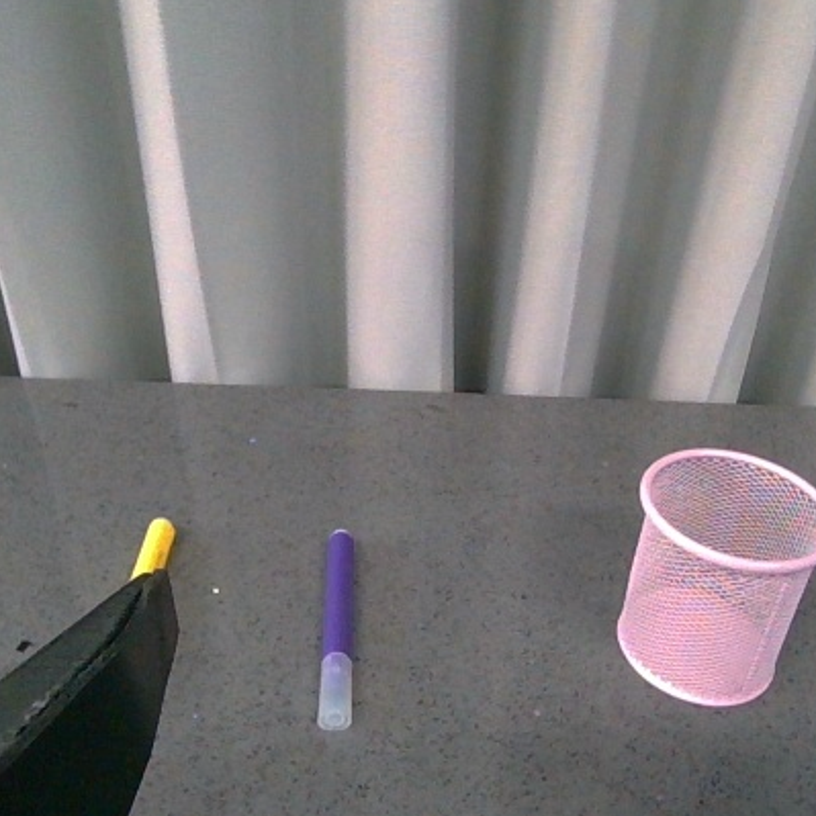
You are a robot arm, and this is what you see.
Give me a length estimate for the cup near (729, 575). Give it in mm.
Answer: 124
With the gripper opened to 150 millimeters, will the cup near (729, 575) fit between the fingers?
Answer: yes
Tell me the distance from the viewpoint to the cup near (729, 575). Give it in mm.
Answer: 351
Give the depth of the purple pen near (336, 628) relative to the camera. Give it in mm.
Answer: 425
